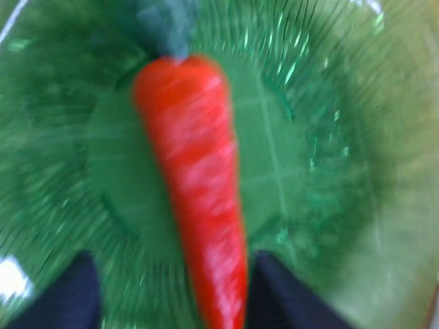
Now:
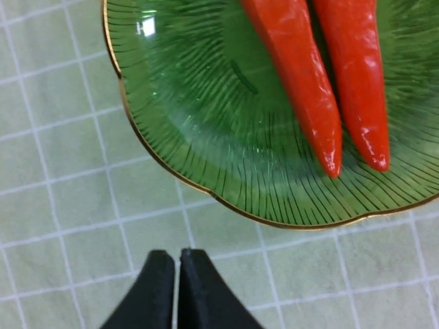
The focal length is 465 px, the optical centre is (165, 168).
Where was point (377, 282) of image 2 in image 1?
out of view
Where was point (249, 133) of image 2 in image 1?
[126, 296]
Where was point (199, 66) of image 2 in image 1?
[52, 200]
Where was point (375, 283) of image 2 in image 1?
out of view
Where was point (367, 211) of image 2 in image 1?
out of view
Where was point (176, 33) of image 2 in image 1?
[15, 149]
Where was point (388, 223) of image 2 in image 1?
out of view
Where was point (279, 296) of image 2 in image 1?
out of view
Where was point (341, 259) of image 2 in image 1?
out of view
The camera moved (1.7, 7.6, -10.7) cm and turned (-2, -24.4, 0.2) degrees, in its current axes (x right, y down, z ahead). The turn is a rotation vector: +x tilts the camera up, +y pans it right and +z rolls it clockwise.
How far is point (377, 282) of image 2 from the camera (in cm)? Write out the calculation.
In image 1: out of view, so can't triangulate
Depth ≈ 30.7 cm
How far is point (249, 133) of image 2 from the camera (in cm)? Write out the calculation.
In image 1: (126, 296)
Lens distortion: small
Without the rotation = (126, 296) rotated by (2, 24.4, -0.2) degrees = (331, 285)
Shift in y = 285 − 133 = 152 px
Pixels from centre = 285 − 168 = 117 px
Depth = (focal length × move down − pixels from centre × move ahead) / shift = (465 × 7.6 − 117 × (-10.7)) / 152 = (3534 − (-1251.9)) / 152 = 4785.9 / 152 = 31.5 cm
